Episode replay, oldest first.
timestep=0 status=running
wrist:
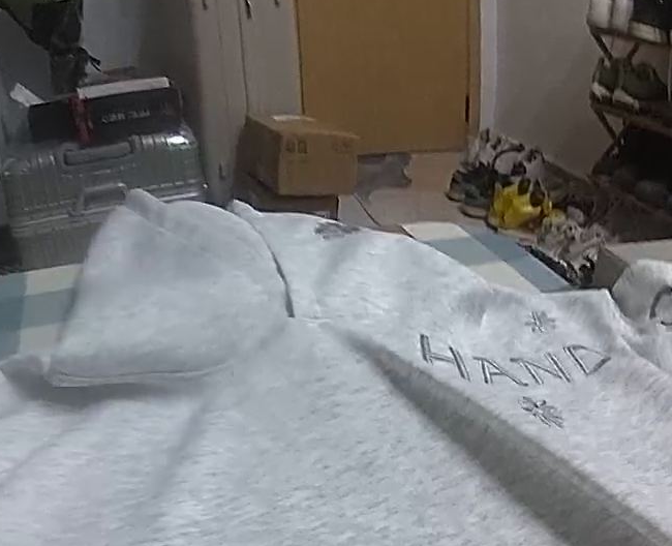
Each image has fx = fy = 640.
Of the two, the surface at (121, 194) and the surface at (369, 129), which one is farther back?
the surface at (369, 129)
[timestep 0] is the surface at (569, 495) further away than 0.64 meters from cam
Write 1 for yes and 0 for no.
0
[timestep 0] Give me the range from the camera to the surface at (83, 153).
1.32 meters
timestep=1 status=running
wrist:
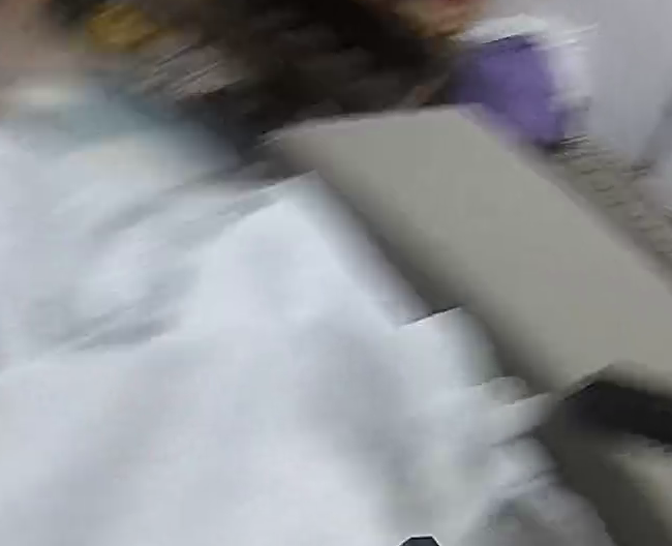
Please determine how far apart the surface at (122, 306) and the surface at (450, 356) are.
0.17 meters
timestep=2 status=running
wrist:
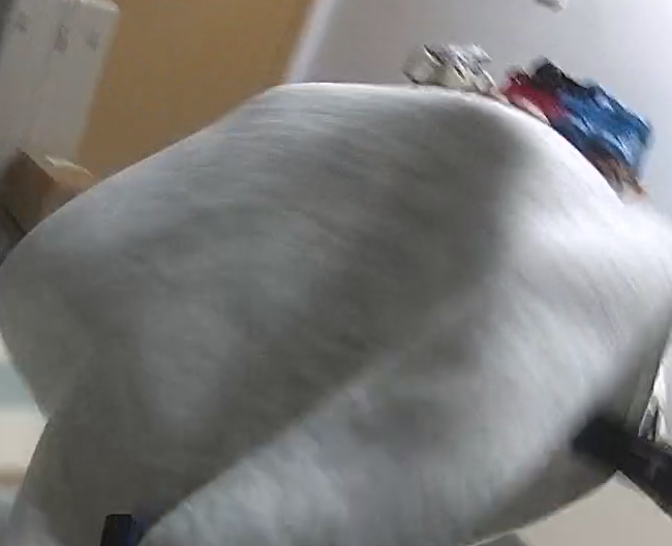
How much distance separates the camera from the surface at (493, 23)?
1.85 meters
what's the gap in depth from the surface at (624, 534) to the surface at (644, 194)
0.95 meters
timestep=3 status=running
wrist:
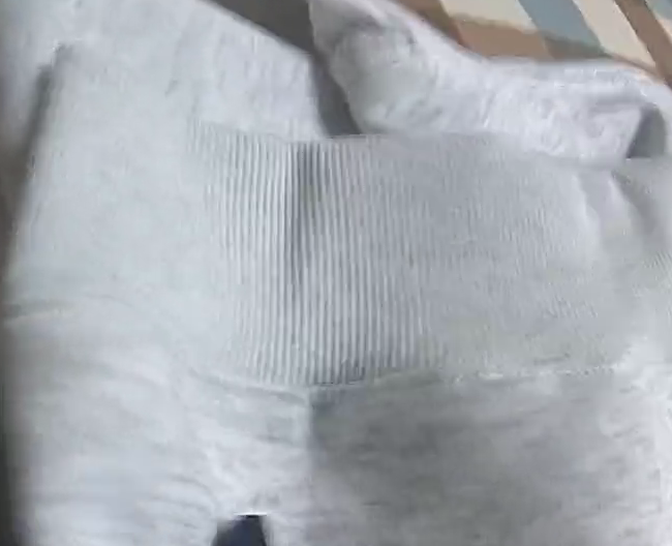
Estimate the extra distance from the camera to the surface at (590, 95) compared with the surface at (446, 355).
0.10 meters
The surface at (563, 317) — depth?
0.16 meters
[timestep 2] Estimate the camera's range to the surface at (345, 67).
2.27 meters
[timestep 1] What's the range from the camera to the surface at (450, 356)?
0.34 meters
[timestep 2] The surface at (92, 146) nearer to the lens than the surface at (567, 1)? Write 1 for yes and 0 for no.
0
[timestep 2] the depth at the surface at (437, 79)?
1.62 meters
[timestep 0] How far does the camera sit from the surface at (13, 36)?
1.61 meters
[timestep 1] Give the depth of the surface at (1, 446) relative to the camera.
0.22 meters
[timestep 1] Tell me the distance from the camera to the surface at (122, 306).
0.30 meters
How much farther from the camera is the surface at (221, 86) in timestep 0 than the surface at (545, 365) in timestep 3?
1.41 meters
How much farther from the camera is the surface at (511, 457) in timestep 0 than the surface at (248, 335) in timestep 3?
0.19 meters
